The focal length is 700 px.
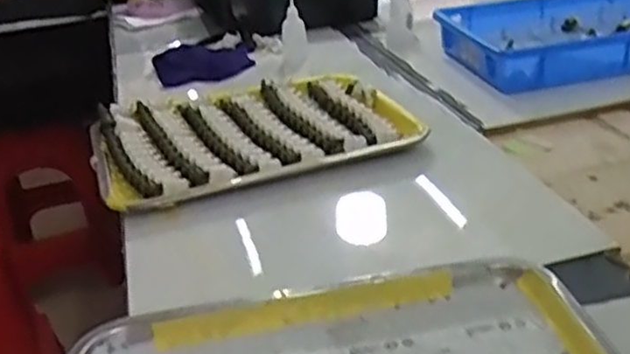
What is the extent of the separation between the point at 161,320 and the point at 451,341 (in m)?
0.21

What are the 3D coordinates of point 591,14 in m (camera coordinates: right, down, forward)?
(0.446, -0.262, 1.113)

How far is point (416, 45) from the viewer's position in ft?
3.76

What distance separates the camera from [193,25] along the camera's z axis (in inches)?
53.11

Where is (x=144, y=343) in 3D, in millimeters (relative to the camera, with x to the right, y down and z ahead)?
(-121, 119, 505)

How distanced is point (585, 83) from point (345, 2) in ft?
1.59

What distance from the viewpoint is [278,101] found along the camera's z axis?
88.5cm

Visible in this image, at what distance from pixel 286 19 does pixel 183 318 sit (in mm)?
680

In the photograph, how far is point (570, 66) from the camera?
90.6 centimetres

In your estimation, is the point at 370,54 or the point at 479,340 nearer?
the point at 479,340

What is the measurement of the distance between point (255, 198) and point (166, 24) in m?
0.79

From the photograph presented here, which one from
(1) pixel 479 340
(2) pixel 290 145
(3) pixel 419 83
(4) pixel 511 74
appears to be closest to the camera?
(1) pixel 479 340

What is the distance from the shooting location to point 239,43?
118.7cm

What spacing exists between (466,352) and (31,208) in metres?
1.92

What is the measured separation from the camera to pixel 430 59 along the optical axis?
1.09 metres

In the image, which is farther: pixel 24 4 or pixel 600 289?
pixel 24 4

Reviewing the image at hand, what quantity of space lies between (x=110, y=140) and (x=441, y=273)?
0.44 meters

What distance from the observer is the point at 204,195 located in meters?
0.69

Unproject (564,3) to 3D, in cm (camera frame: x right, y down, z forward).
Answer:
(40.2, -27.9, 111.2)

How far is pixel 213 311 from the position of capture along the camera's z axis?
0.52 meters

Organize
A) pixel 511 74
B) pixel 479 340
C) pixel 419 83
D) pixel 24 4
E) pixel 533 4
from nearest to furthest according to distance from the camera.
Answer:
pixel 479 340
pixel 511 74
pixel 419 83
pixel 533 4
pixel 24 4

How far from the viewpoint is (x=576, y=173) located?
0.72 meters

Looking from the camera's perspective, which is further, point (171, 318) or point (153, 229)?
point (153, 229)
